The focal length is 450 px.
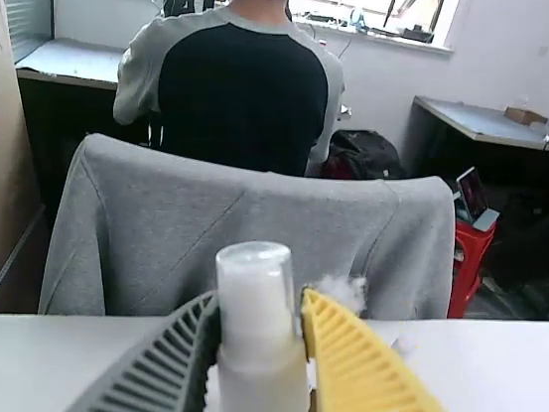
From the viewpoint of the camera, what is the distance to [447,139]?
199.5cm

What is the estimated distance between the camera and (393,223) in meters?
0.552

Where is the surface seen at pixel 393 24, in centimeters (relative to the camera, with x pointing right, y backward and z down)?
(55.5, -210.1, -84.6)

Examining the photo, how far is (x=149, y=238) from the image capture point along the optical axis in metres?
0.503

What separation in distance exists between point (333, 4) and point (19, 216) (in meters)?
1.559

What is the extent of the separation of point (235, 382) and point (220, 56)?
2.335 ft

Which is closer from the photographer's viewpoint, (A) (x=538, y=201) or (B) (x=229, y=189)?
(B) (x=229, y=189)

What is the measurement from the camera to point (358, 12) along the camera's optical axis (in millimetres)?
2005

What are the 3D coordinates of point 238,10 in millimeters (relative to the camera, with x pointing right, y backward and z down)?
(-62, -775, -337)

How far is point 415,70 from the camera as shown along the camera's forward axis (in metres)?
2.043

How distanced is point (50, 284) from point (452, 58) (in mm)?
2015

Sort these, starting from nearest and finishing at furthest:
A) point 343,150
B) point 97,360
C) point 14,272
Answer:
point 97,360
point 14,272
point 343,150

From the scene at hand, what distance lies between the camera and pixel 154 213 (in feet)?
1.605

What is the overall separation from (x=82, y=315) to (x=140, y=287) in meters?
0.071

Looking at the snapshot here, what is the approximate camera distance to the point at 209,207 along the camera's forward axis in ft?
1.587

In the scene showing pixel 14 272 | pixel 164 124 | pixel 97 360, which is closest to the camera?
pixel 97 360

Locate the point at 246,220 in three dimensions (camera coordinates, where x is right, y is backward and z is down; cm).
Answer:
(-3.1, -49.3, 1.6)

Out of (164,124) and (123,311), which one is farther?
(164,124)

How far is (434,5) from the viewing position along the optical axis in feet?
6.846

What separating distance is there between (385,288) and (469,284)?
3.825ft

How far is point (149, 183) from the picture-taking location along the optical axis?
474 millimetres

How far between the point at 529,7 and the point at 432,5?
0.423 meters

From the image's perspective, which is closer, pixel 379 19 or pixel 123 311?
pixel 123 311
